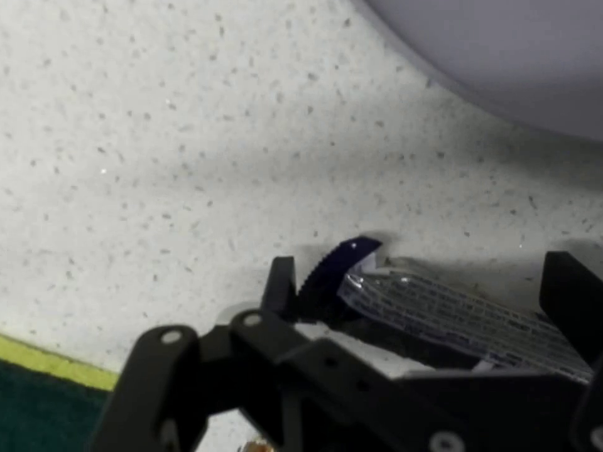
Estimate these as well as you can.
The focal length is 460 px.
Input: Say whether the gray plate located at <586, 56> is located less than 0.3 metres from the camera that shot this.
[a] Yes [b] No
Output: [a]
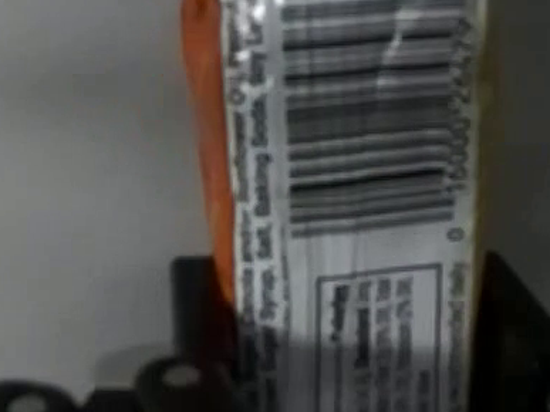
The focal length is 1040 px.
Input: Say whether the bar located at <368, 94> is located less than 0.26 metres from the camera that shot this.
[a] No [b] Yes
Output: [b]
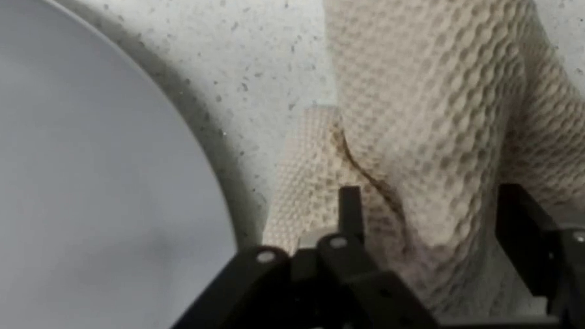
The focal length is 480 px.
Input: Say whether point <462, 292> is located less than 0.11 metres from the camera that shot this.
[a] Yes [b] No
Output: [b]
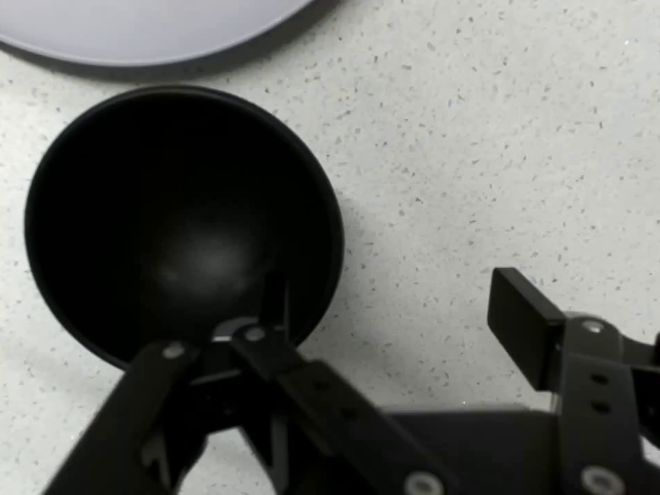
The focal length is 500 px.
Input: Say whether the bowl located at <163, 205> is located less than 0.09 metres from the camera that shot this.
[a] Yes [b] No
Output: [b]
